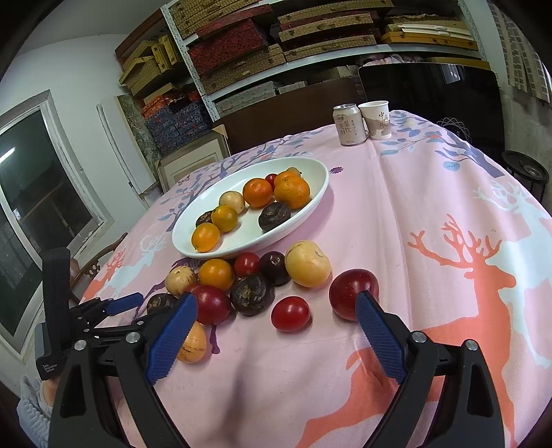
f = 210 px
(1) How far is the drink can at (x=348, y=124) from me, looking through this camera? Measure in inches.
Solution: Approx. 15.5 inches.
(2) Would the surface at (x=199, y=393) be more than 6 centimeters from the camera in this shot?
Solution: Yes.
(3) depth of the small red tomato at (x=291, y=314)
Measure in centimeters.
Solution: Approx. 15.1 centimeters.
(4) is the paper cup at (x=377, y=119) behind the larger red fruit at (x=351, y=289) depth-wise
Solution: Yes.
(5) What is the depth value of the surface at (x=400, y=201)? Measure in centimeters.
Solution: Approx. 22.6 centimeters.
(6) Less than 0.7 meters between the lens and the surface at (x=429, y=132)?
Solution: Yes.
